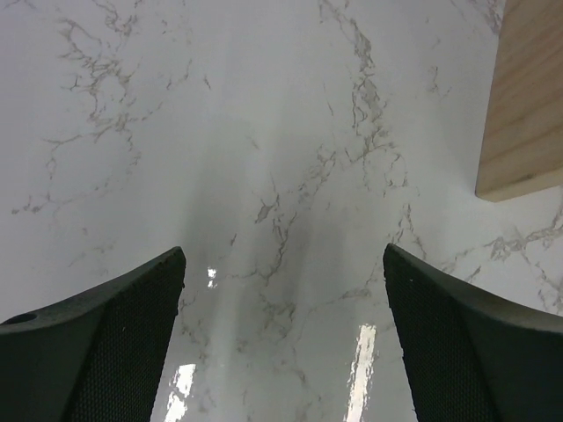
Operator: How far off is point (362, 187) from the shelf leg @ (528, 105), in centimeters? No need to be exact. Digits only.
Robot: 9
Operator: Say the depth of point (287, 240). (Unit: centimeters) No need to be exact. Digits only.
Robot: 19
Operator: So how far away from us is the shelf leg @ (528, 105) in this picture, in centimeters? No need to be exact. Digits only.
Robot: 17
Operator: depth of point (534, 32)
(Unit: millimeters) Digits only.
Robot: 187
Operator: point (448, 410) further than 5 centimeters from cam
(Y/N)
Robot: Y
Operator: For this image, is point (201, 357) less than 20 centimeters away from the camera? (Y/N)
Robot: Y
